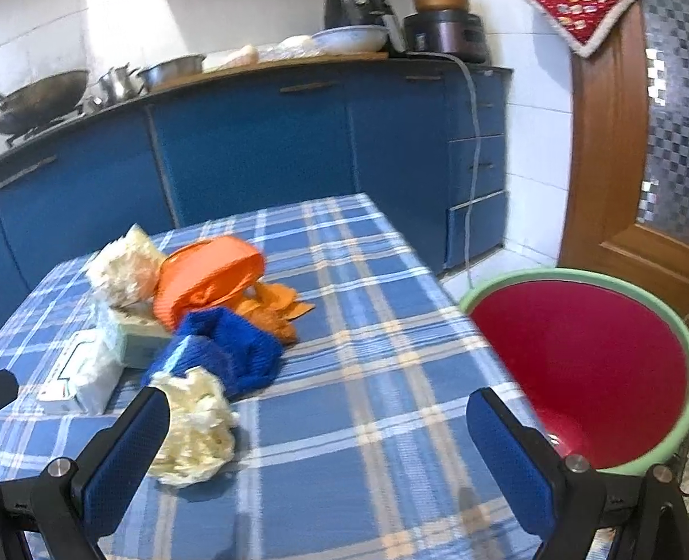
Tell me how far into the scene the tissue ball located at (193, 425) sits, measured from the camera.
152 millimeters
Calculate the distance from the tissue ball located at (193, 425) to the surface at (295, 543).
77 millimeters
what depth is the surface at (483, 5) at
993 millimeters
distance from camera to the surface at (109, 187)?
575 millimeters
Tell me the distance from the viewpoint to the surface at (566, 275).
328 millimeters
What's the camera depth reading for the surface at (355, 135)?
857 millimeters
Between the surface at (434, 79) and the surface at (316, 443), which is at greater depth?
the surface at (434, 79)
